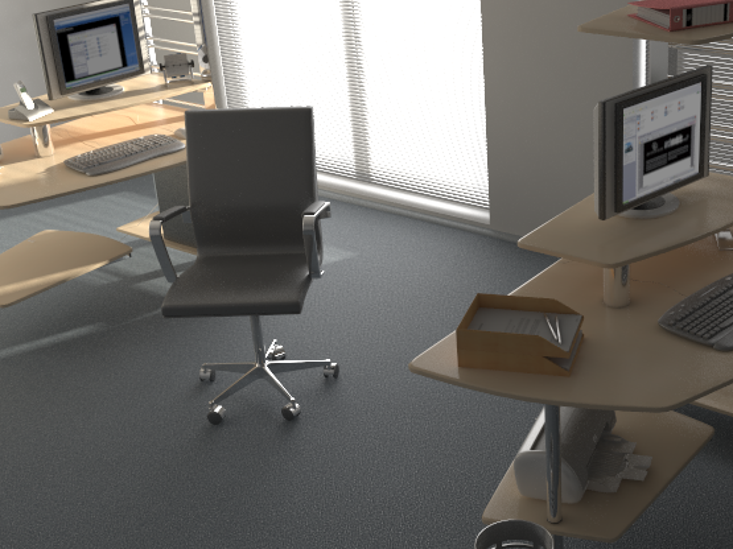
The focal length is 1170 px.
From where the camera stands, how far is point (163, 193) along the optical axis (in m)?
5.64

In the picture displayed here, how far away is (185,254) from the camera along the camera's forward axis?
593 centimetres

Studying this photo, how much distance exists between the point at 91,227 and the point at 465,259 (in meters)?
2.07

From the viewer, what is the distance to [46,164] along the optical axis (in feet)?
16.6

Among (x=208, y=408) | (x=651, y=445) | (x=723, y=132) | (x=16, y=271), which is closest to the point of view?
(x=651, y=445)

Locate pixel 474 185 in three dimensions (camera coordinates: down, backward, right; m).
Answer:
(-0.45, -5.91, 0.55)

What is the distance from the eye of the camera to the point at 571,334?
3144 millimetres

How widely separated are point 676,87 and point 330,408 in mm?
1801

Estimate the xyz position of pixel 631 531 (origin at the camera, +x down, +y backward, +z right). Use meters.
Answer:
(0.80, -3.63, 0.83)

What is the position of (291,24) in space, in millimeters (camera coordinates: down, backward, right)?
(-1343, -6307, -401)

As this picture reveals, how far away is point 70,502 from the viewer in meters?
4.08

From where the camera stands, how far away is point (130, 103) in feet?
17.2

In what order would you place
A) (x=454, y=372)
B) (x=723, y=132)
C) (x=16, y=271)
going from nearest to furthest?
(x=454, y=372), (x=723, y=132), (x=16, y=271)

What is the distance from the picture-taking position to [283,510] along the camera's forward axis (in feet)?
12.8

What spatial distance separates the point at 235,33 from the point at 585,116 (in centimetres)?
232

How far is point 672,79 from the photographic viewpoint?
139 inches

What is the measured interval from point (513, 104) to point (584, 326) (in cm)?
233

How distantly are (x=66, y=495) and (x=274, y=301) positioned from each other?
0.95 metres

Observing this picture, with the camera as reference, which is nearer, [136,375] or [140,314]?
[136,375]

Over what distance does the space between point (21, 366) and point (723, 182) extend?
2.93 metres

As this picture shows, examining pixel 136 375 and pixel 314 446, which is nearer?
pixel 314 446

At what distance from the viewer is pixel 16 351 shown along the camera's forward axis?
5126 mm

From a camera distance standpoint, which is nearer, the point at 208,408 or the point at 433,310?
the point at 208,408
